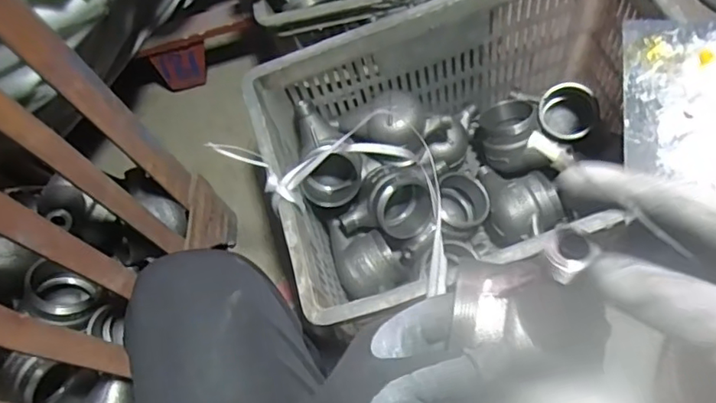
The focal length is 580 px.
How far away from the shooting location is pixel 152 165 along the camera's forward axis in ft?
2.10

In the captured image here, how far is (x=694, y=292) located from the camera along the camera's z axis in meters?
0.22

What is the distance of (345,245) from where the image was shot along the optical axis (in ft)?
2.54

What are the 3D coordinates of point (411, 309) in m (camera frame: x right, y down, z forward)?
(0.028, 0.057, 0.307)

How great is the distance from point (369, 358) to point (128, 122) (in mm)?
419

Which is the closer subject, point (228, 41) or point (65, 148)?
point (65, 148)

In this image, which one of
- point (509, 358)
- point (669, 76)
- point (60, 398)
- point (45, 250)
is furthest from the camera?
point (60, 398)

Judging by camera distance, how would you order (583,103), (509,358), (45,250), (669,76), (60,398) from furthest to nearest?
1. (583,103)
2. (60,398)
3. (669,76)
4. (45,250)
5. (509,358)

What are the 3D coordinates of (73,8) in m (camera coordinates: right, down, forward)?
(-0.307, -0.207, 0.627)

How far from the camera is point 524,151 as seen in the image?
2.521ft

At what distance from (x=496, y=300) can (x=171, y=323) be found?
0.20m

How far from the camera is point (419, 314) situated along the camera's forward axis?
0.30 m

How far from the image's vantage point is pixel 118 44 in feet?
2.57

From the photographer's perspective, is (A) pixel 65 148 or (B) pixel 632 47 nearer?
(A) pixel 65 148

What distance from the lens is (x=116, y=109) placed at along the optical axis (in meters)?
0.58

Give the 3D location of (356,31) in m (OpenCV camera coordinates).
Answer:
(-0.001, -0.194, 0.666)

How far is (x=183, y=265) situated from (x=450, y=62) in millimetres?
481

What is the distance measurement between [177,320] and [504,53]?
1.853ft

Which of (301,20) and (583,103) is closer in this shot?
(301,20)

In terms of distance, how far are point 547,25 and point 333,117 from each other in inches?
11.66

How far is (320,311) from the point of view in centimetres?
54.7

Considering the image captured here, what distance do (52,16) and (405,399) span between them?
559 mm

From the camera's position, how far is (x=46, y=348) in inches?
18.55
